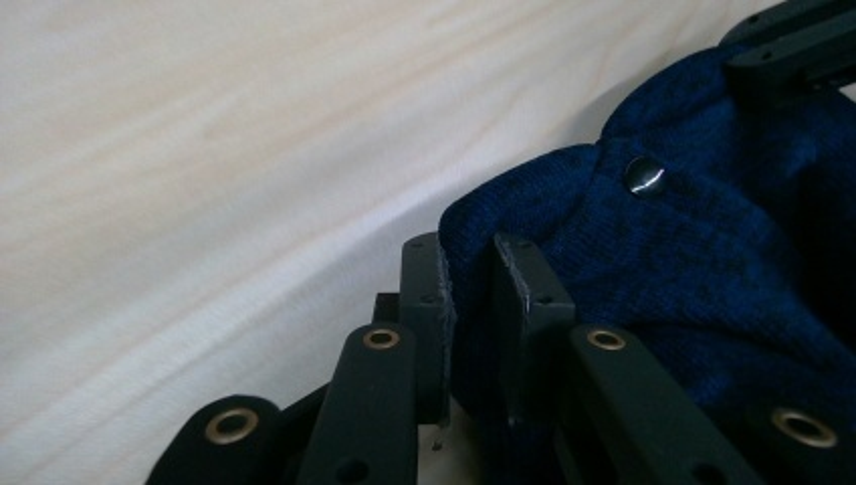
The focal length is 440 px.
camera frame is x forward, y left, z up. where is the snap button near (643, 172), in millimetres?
(121, -60, 19)
